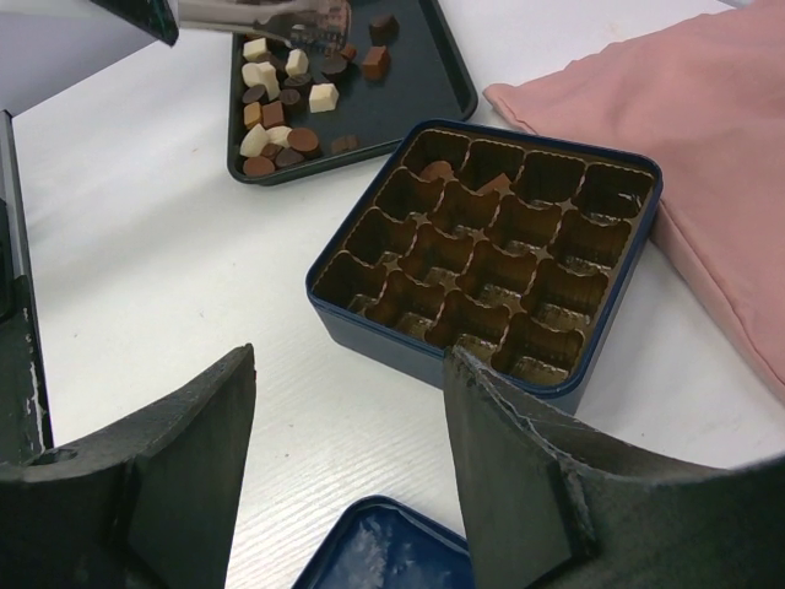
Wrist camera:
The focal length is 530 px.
Q: Suppose you trimmed away the left half of the picture. Would most of the pink cloth at (732, 95) remain? Format: JSON
A: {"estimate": "yes"}
Q: Which way should a virtual pan shift the view, right or left, so that the pink cloth at (732, 95) drifts toward the edge? Format: JSON
A: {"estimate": "left"}
